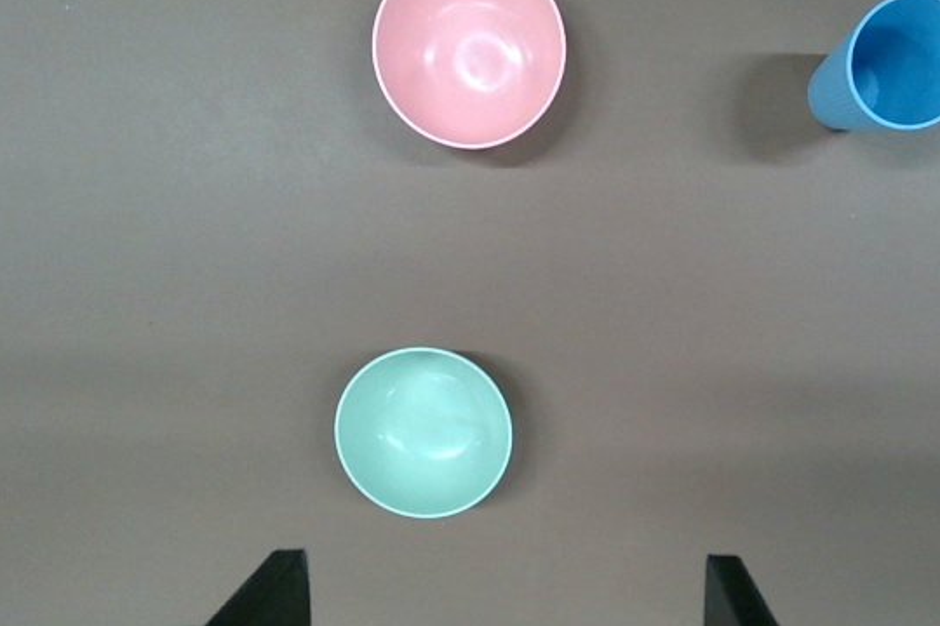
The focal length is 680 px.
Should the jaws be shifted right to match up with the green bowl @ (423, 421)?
no
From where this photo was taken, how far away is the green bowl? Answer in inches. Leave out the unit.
22.1
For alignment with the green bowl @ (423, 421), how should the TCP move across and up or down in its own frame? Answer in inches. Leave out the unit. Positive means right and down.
-3.8, 2.6
